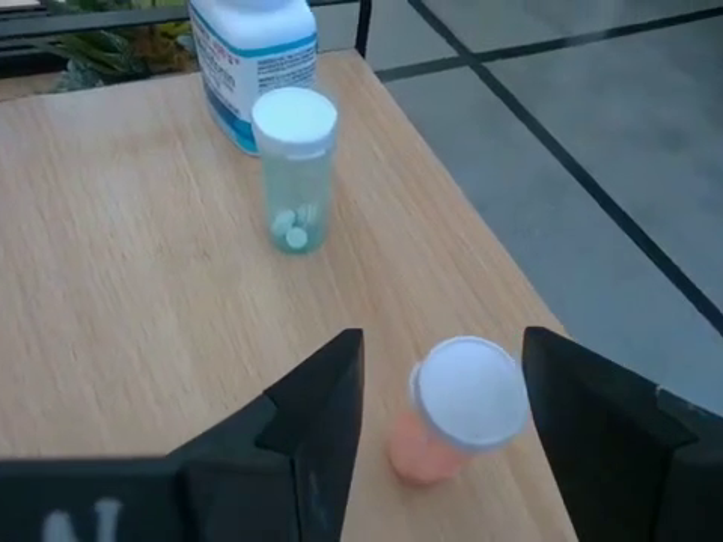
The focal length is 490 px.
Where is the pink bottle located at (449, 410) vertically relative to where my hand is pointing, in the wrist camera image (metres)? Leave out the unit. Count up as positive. -0.013
